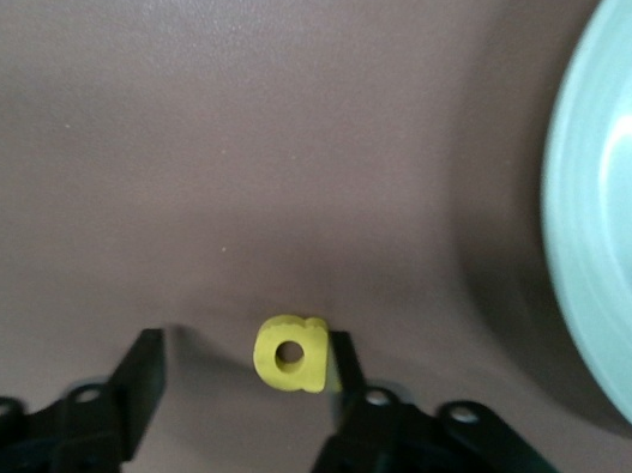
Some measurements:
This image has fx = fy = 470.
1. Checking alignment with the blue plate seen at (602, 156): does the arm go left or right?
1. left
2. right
2.
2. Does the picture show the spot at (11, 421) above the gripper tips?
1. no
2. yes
1.
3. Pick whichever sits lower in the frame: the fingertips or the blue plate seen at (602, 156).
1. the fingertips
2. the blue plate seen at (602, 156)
1.
